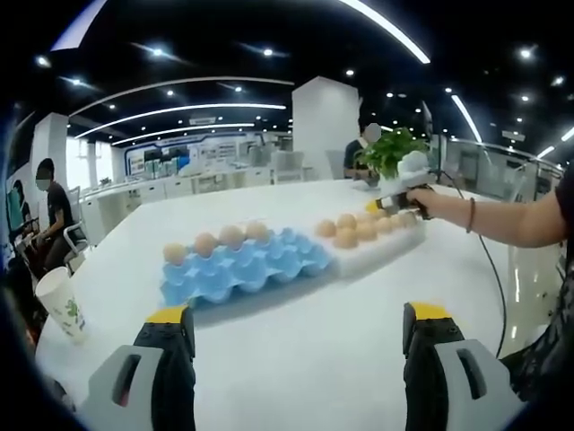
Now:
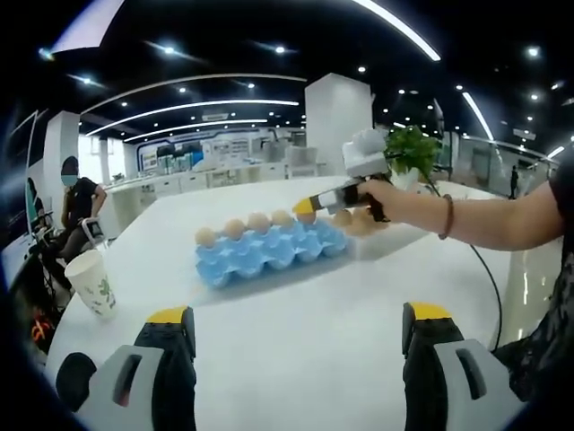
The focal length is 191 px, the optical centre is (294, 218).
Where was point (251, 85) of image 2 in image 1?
[238, 89]
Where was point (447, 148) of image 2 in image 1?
[436, 151]
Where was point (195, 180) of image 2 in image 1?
[180, 186]
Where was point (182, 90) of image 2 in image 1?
[170, 93]
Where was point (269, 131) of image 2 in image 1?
[256, 135]
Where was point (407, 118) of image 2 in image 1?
[395, 122]
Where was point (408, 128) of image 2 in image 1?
[396, 132]
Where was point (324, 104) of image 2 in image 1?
[311, 108]
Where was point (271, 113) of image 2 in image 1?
[258, 117]
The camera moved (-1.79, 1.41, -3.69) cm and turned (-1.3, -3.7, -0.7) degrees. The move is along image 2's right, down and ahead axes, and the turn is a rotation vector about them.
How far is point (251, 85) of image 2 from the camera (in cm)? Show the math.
In image 1: (238, 89)
Lens distortion: too large to triangulate
Depth ≈ 371.9 cm
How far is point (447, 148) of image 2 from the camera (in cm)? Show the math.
In image 1: (436, 151)
Lens distortion: too large to triangulate
Depth ≈ 157.2 cm
